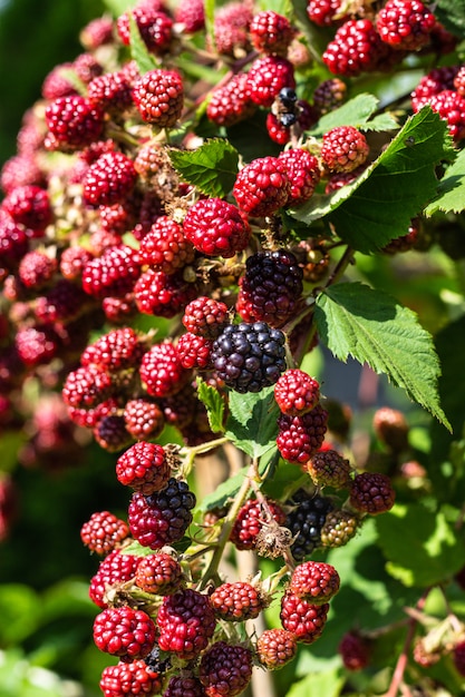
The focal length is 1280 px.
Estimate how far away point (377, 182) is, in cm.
35.0
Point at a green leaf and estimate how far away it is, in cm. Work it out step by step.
Position in the image: (387, 187)
Endpoints: (338, 234), (447, 130)
Size in pixels = √((447 − 338)² + (234 − 130)²) = 151 px
Actual size ≈ 4.1 cm
Distance = focal length × actual size ÷ size in pixels = 1280 × 4.1 ÷ 151 = 34.8 cm
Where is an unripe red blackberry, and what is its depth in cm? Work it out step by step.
Position in the image: (270, 287)
Endpoints: (259, 321), (282, 249)
Size in pixels = √((282 − 259)² + (321 − 249)²) = 76 px
Actual size ≈ 2.0 cm
Distance = focal length × actual size ÷ size in pixels = 1280 × 2.0 ÷ 76 = 33.7 cm
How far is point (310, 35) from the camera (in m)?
0.406
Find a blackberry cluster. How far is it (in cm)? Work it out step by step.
Position in the image: (249, 356)
Endpoints: (213, 366), (283, 346)
Size in pixels = √((283 − 213)² + (366 − 346)²) = 73 px
Actual size ≈ 1.9 cm
Distance = focal length × actual size ÷ size in pixels = 1280 × 1.9 ÷ 73 = 33.3 cm
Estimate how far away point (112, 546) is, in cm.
35.4
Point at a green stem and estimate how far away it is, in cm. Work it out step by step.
Position in the image: (228, 527)
Endpoints: (201, 589), (254, 464)
Size in pixels = √((254 − 201)² + (589 − 464)²) = 136 px
Actual size ≈ 3.6 cm
Distance = focal length × actual size ÷ size in pixels = 1280 × 3.6 ÷ 136 = 33.9 cm
